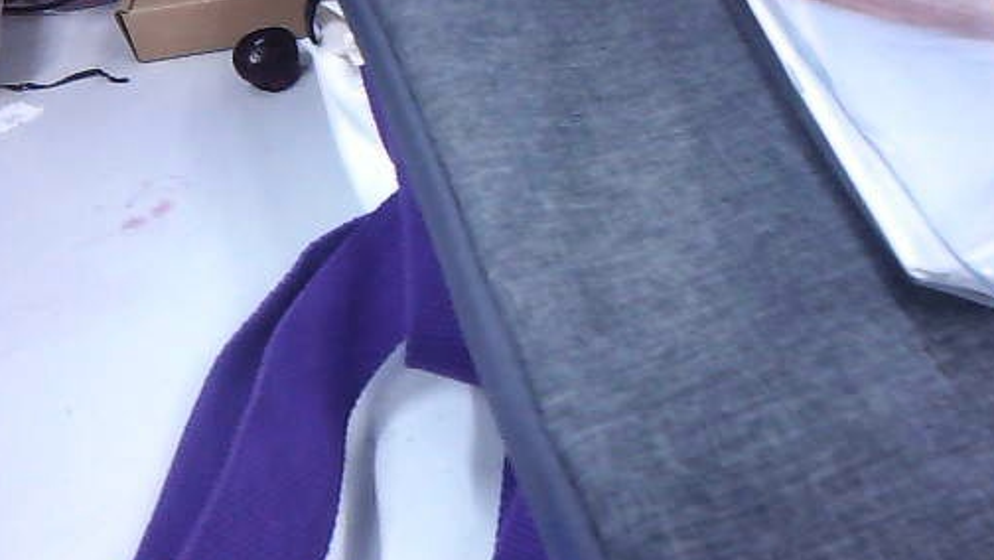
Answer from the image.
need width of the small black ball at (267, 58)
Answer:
3.0 cm
